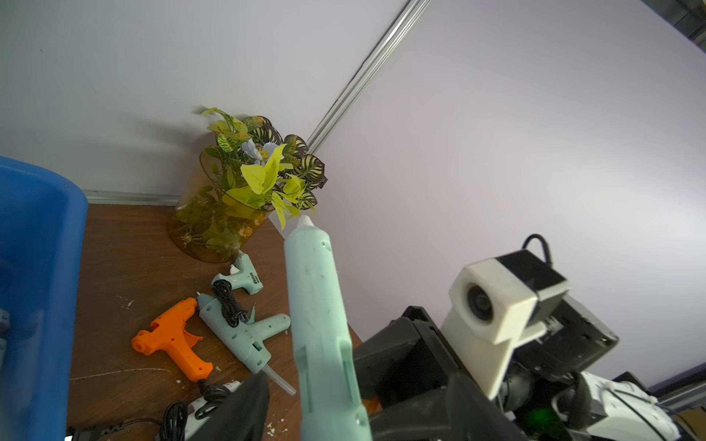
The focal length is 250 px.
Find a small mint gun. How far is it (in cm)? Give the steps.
Pixel: (245, 274)
Edge pixels: (229, 269), (251, 294)
Apparent span = √((251 - 229)² + (294 - 269)²) = 33 px
True span ≈ 6.7 cm
Distance = focal length × true span / apparent span = 250 × 6.7 / 33 = 50.8 cm
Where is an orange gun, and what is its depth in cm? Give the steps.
Pixel: (171, 344)
Edge pixels: (159, 317), (205, 379)
Apparent span = √((205 - 159)² + (379 - 317)²) = 77 px
True span ≈ 10.8 cm
Distance = focal length × true span / apparent span = 250 × 10.8 / 77 = 35.1 cm
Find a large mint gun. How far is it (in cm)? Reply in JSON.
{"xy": [245, 335], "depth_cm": 42.6}
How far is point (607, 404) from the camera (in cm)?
23.5
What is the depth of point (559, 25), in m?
0.52
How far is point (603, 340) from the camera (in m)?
0.17
